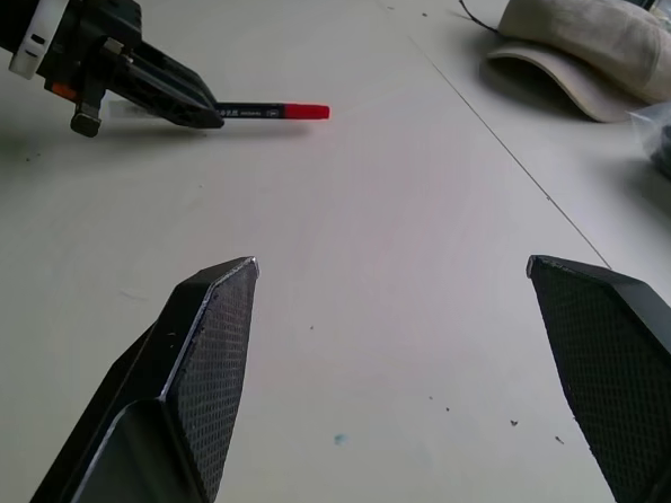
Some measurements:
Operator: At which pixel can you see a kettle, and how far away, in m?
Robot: I'd need a view that shows the kettle, and this one doesn't.
Operator: How far is point 453,254 from where the picture was taken in m?
Robot: roughly 0.25 m
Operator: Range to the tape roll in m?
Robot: I can't see the tape roll here.
Operator: Locate the marker and estimate the distance from the camera (m).
Robot: 254,112, 0.31 m
Operator: Please report the distance between the lens and point 390,441. Answer in m.
Robot: roughly 0.17 m
